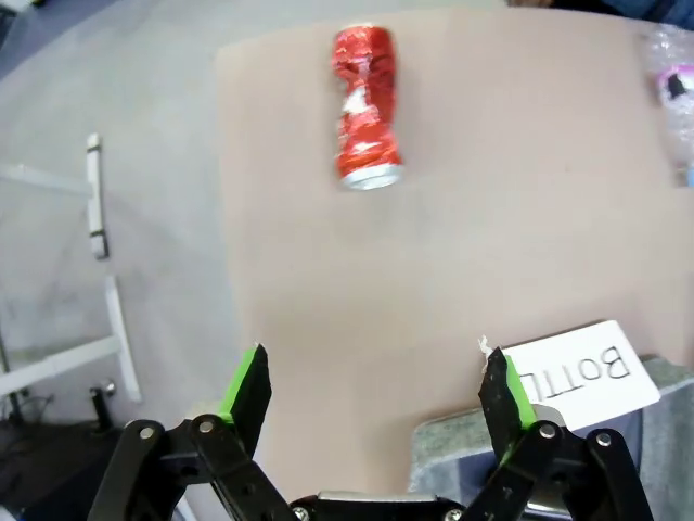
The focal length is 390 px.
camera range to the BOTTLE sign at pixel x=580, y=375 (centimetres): 25
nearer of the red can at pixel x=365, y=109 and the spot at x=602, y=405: spot at x=602, y=405
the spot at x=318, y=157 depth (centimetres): 32
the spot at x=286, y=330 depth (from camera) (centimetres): 32
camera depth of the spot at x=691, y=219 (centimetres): 28
